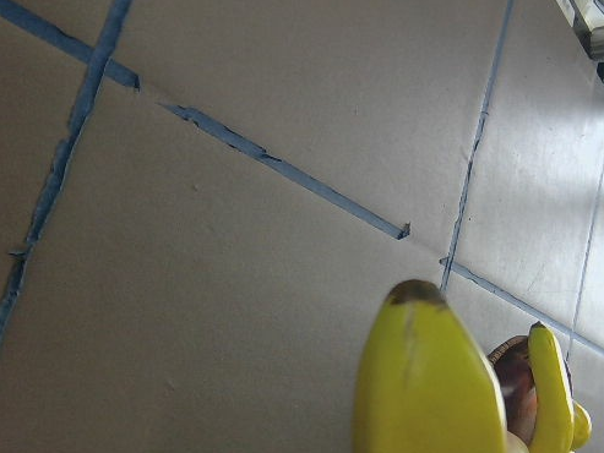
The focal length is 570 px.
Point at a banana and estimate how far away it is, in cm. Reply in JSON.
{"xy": [428, 407], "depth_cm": 11.8}
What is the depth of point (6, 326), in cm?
28.2
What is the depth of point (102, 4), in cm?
30.7
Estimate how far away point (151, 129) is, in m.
0.333
